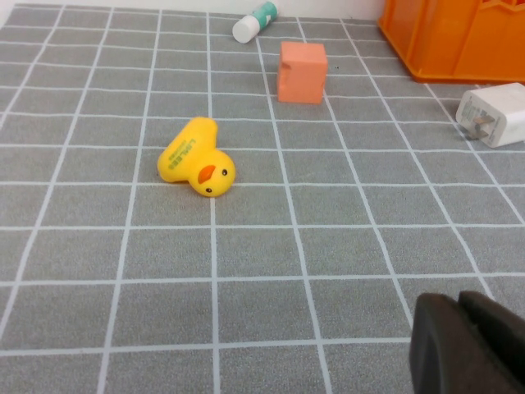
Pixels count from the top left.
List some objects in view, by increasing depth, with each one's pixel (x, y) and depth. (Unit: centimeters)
yellow rubber duck: [193, 157], 29.2 cm
orange block: [303, 67], 39.7 cm
orange bin: [463, 41], 44.1 cm
white and green bottle: [247, 28], 49.4 cm

